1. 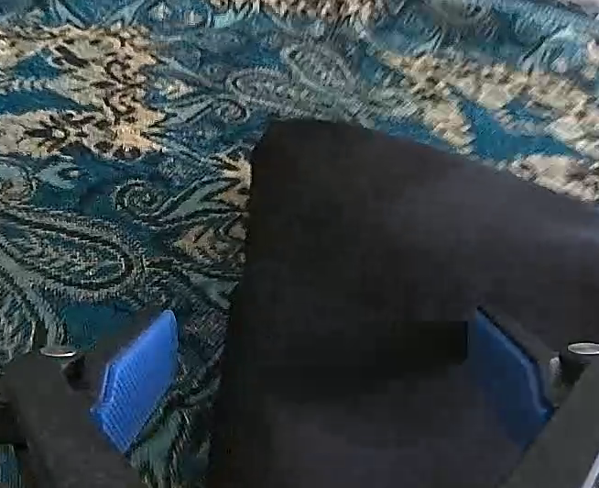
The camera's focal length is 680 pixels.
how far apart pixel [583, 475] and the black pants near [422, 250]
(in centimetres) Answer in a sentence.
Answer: The estimated distance from the black pants near [422, 250] to pixel [583, 475] is 9.4 centimeters.
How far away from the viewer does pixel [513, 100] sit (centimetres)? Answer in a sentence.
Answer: Pixel [513, 100] lies at roughly 30.9 centimeters from the camera.
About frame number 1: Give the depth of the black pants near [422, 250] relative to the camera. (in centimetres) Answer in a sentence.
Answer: The camera depth at the black pants near [422, 250] is 15.9 centimeters.
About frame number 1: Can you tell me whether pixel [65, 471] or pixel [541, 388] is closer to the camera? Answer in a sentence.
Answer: Comparing pixel [65, 471] with pixel [541, 388], the nearer to the camera is pixel [65, 471].
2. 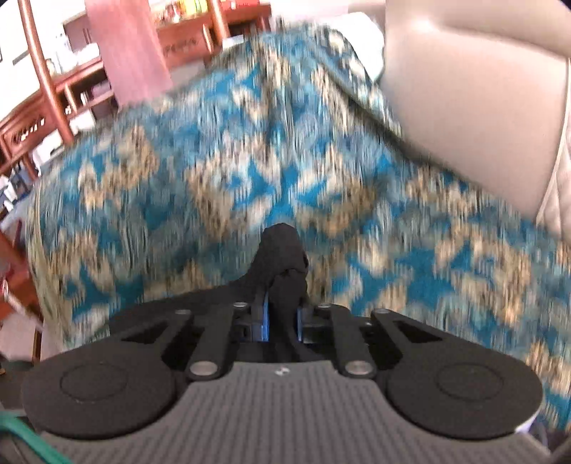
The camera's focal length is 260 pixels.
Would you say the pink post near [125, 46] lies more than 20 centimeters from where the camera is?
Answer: yes
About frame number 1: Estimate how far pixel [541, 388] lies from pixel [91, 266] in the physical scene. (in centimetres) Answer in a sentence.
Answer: The distance of pixel [91, 266] from pixel [541, 388] is about 14.6 centimeters.
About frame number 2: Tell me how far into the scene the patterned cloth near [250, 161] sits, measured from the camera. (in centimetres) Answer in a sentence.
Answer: The depth of the patterned cloth near [250, 161] is 30.1 centimeters.
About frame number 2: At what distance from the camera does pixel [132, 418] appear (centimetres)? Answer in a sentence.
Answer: Pixel [132, 418] has a depth from the camera of 3.5 centimeters.
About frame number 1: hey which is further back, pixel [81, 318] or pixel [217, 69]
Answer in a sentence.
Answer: Of pixel [81, 318] and pixel [217, 69], the one with the larger depth is pixel [217, 69].
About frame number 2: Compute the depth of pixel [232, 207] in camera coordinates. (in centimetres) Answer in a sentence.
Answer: The z-distance from the camera to pixel [232, 207] is 29.6 centimeters.
